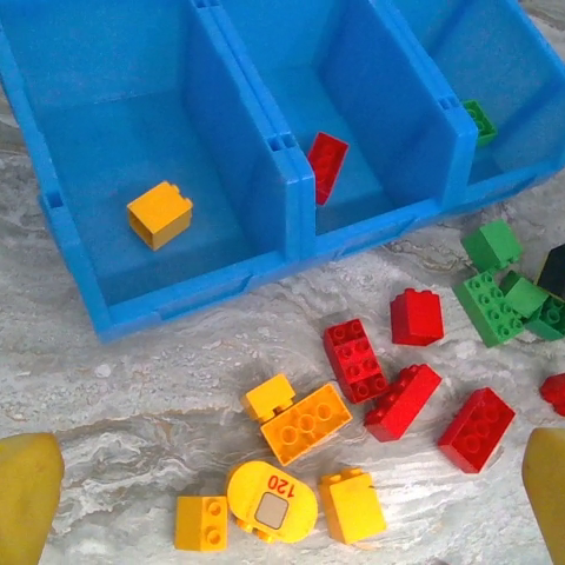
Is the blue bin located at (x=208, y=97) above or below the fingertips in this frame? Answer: In the frame, the blue bin located at (x=208, y=97) is above the fingertips.
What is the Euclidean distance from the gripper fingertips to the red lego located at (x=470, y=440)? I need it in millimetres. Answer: 321 millimetres from the fingertips.
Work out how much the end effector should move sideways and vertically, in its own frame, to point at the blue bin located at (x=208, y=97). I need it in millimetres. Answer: In gripper coordinates, pointing the fingers straight at the blue bin located at (x=208, y=97) calls for a shift of 66 millimetres to the left and 47 millimetres up.
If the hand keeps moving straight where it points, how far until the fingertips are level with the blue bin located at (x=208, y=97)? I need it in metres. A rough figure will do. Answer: 0.33 metres forward.
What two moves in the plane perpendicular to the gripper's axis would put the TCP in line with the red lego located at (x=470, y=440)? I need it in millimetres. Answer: It's 144 millimetres to the right and 198 millimetres down.
